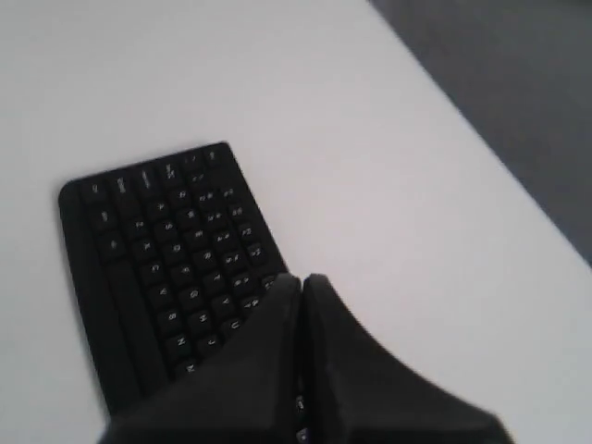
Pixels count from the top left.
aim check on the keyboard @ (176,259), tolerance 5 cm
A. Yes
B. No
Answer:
B. No
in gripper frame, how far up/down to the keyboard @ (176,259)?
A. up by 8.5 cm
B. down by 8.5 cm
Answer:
B. down by 8.5 cm
